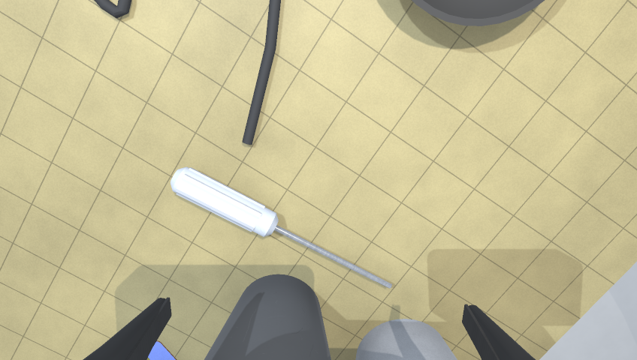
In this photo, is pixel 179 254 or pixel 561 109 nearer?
pixel 561 109

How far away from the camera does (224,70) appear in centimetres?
19.3

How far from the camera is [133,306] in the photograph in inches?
9.12

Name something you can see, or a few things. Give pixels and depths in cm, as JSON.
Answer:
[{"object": "screwdriver", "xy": [243, 211], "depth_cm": 19.9}]

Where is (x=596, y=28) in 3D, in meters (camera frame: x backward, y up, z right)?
(-0.188, 0.074, 0.136)

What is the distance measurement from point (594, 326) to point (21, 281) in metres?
1.364

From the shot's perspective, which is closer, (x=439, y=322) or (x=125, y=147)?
(x=125, y=147)

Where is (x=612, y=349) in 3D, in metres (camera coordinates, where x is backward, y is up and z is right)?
(-1.131, -0.502, 0.868)

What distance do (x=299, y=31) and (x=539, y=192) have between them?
0.156 meters

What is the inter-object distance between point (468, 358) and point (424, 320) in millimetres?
41

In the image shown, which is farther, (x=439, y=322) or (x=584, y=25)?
(x=439, y=322)

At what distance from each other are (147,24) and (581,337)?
4.506 feet

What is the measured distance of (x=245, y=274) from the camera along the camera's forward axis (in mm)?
225

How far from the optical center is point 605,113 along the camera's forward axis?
199 millimetres

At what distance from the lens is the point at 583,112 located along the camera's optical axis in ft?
0.653

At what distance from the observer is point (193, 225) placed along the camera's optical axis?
8.54 inches

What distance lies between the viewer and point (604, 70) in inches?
7.60

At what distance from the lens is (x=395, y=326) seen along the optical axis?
22.7 centimetres
